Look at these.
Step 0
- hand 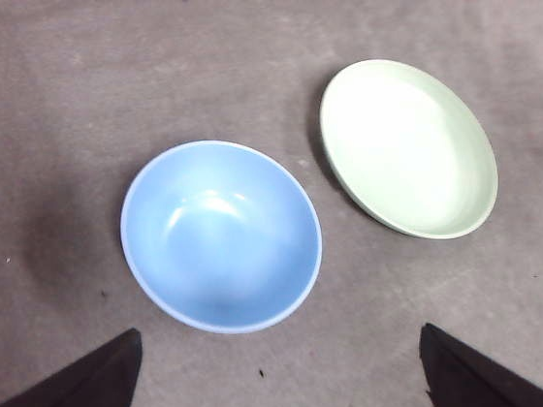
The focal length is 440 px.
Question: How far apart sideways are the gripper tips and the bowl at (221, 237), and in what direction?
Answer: 48 millimeters to the left.

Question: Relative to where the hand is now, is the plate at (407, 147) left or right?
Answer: Right.

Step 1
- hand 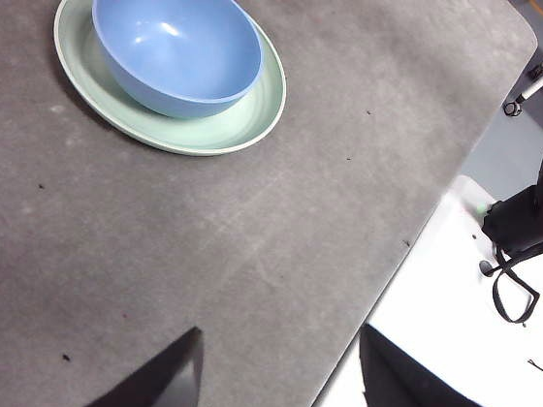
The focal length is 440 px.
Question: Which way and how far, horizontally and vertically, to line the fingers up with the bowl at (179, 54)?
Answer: 97 millimeters to the left / 83 millimeters up.

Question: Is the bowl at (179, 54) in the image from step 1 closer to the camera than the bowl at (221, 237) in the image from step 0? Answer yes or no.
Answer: No.

